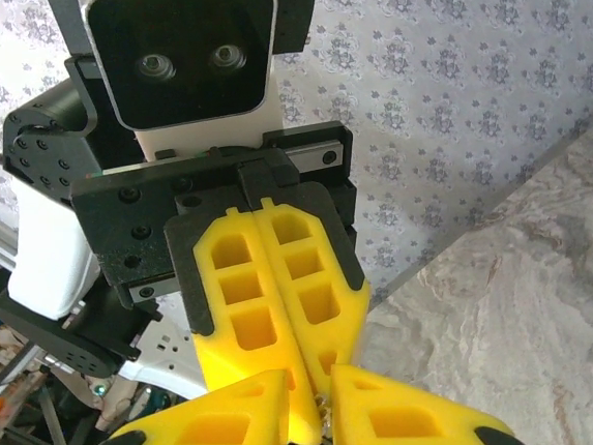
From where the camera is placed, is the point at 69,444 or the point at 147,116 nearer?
the point at 147,116

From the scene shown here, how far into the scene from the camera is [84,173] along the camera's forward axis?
21.8 centimetres

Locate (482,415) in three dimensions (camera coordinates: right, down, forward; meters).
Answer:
(0.031, 0.032, 0.066)

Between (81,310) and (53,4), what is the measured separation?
0.309 m

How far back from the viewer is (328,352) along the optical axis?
0.337 feet

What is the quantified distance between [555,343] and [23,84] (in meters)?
0.793

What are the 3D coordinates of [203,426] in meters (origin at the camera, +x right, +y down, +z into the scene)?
(-0.017, 0.037, 0.071)

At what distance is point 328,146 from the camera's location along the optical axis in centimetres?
15.7

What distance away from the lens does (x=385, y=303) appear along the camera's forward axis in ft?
2.360

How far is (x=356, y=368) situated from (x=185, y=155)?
100mm

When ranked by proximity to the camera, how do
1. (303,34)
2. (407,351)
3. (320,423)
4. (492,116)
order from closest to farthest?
1. (320,423)
2. (303,34)
3. (407,351)
4. (492,116)

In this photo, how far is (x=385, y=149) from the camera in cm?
68.7

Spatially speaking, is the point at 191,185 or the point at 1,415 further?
the point at 1,415

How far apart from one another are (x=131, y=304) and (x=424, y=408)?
0.132 m

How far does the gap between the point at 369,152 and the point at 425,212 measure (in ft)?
0.525

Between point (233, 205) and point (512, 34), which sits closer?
point (233, 205)

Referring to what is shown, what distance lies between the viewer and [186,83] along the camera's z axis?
0.106m

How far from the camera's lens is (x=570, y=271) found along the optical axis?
0.494 metres

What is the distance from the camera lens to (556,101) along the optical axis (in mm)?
684

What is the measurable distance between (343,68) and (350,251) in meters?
0.575

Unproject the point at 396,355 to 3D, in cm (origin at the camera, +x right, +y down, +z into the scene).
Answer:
(15.5, 20.5, 61.4)

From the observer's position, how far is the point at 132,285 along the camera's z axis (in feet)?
0.524

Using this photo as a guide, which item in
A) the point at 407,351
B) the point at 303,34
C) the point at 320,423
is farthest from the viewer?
the point at 407,351
